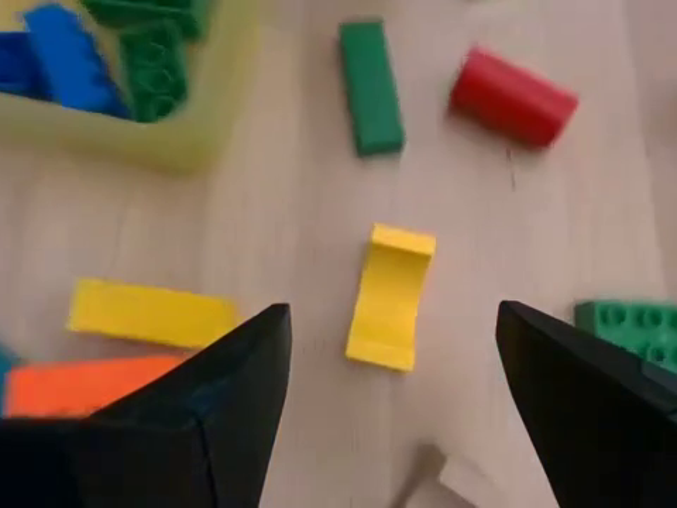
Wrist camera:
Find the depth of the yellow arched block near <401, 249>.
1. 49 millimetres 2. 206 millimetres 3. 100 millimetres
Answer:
2.
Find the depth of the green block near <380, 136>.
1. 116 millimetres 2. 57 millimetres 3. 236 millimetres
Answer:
3.
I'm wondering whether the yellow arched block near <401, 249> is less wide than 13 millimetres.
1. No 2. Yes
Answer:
1.
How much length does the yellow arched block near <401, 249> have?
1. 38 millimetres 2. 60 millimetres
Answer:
2.
